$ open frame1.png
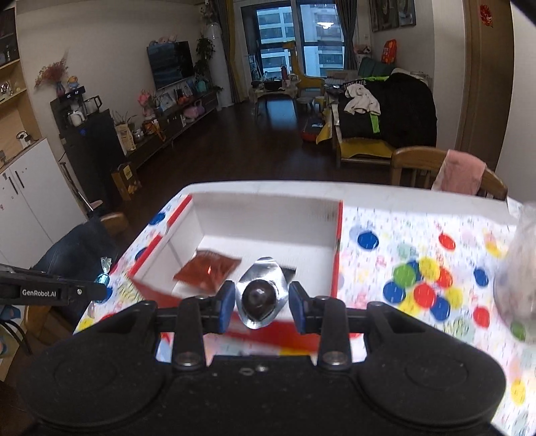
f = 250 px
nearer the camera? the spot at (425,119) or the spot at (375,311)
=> spot at (375,311)
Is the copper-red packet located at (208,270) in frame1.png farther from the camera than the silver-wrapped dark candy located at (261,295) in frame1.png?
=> Yes
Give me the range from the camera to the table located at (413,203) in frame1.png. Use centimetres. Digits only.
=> 51.2
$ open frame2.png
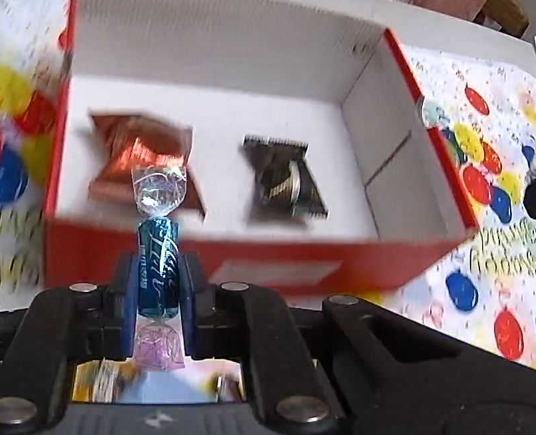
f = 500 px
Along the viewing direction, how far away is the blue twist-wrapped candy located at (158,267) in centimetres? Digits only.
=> 13.1
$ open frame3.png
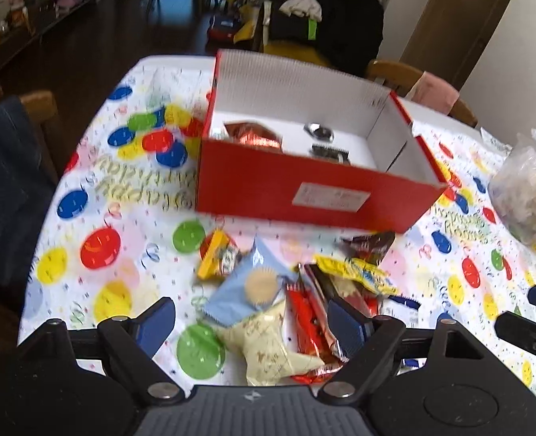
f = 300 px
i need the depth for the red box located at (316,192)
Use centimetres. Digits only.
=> 30.5
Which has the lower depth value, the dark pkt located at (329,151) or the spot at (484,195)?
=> dark pkt located at (329,151)
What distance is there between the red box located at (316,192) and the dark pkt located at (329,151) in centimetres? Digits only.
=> 14.0
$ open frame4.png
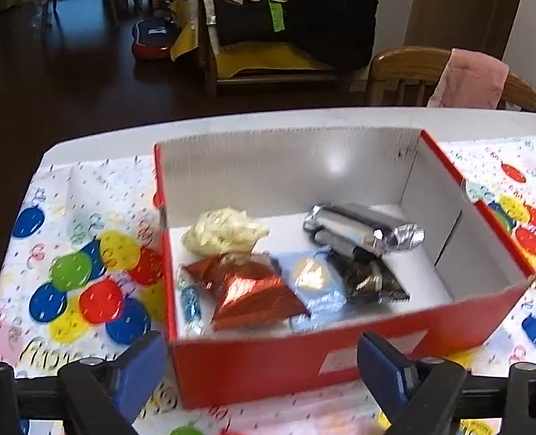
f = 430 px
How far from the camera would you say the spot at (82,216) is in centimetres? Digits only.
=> 44.2
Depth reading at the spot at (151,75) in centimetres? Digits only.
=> 233.1
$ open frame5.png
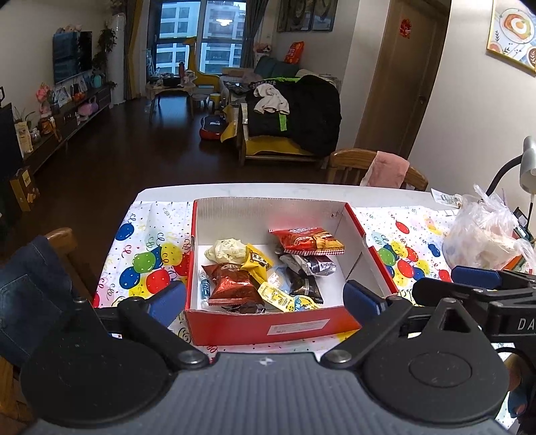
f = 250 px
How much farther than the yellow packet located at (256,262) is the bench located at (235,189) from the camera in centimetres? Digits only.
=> 24.1
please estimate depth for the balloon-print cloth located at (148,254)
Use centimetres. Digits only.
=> 43.2
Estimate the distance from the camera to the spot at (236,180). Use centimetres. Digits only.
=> 198.2
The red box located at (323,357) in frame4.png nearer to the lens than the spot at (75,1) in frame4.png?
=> Yes
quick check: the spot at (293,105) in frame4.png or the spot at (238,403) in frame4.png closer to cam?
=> spot at (238,403) in frame4.png
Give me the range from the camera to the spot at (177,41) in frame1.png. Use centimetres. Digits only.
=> 301.4
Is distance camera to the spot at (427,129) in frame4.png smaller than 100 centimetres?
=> Yes
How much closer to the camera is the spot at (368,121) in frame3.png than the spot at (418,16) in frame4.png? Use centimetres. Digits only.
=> 168.5
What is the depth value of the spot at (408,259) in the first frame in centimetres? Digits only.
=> 39.9
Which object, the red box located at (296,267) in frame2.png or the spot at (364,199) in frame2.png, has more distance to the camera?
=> spot at (364,199) in frame2.png
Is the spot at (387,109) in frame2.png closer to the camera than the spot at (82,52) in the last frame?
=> Yes
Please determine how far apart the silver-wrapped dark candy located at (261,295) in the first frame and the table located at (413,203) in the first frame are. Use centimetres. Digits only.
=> 52.5
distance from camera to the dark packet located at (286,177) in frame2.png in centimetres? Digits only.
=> 38.6
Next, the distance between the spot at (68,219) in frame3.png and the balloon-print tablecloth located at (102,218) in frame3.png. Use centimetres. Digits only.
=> 4.3
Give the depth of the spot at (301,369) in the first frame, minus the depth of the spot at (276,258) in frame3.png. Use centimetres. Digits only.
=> -23.8
